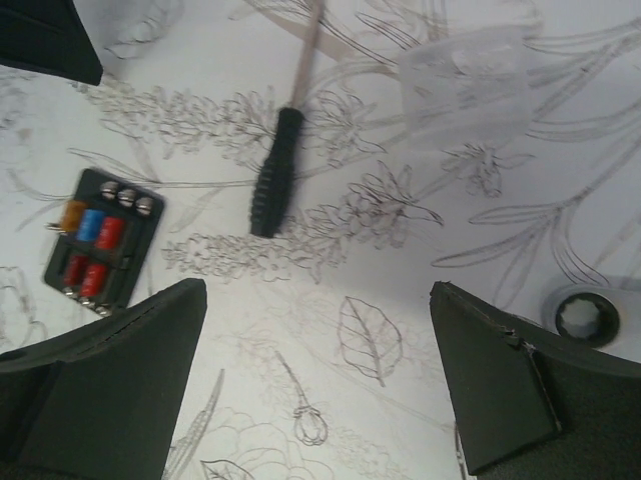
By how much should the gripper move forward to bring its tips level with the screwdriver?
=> Looks like 77 millimeters.
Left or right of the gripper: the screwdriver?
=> Left, that's it.
